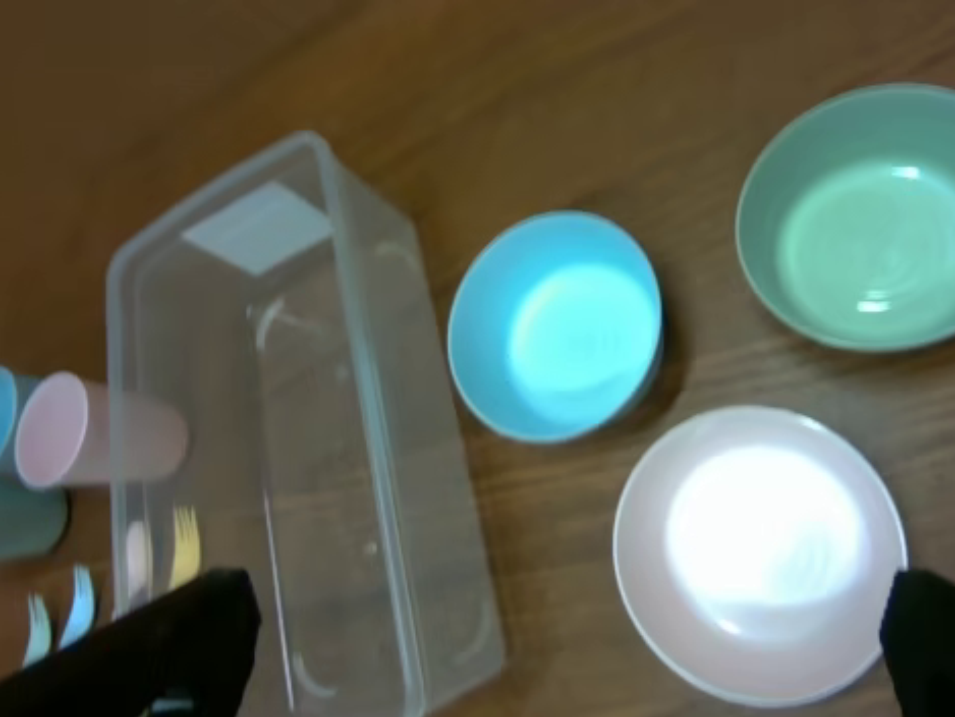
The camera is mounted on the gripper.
Along the tool axis, the blue bowl @ column 554, row 318 sits beyond the tool tip by 29.1 cm.
Right now, the pale pink bowl @ column 758, row 550 is 24.4 cm from the gripper tips.
Lining my fingers up with the blue bowl @ column 554, row 318 takes a sideways move of 0.5 cm to the left.
